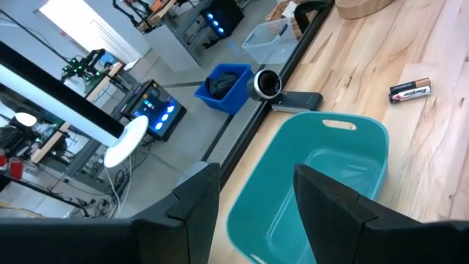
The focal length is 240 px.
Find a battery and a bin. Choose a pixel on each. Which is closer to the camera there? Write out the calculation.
Battery: pixel (415, 92), depth ≈ 33.6 cm
Bin: pixel (271, 42), depth ≈ 217.9 cm
Compare the depths: 33.6 < 217.9
Answer: battery
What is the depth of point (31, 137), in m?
2.292
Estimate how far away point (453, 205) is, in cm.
24.8
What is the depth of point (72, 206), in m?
2.729
